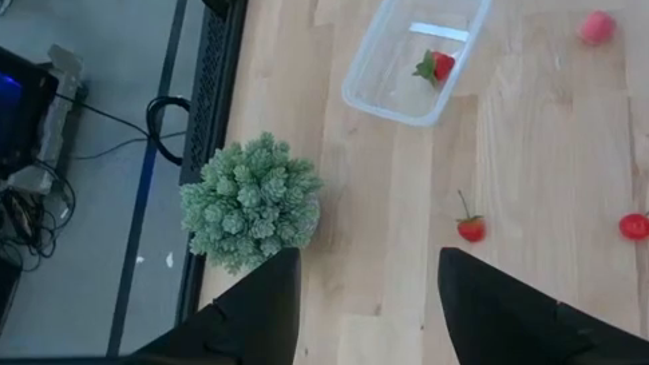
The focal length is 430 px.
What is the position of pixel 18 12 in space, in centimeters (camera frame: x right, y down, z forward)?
(-194.0, -107.5, 279.0)

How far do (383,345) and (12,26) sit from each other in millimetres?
3286

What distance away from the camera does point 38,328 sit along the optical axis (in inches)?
78.05

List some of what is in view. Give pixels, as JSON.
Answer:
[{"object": "clear tupperware", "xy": [418, 47]}]

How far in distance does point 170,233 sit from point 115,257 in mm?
320

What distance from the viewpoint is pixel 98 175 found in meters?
2.056

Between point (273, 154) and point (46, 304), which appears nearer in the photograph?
point (273, 154)

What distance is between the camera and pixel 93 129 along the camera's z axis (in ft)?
7.105

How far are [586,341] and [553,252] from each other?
393 mm

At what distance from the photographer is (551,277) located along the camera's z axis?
1.309 ft

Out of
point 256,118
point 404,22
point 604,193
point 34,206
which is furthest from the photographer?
point 34,206

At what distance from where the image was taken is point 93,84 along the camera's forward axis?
225.8 cm

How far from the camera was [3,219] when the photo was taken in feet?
7.374

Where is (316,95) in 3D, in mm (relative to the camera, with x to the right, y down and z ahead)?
(-10, -115, 579)

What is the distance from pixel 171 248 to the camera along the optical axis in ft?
5.712

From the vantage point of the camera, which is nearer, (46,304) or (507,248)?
(507,248)

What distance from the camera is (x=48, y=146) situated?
6.776 feet

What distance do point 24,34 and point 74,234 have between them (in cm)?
148.2
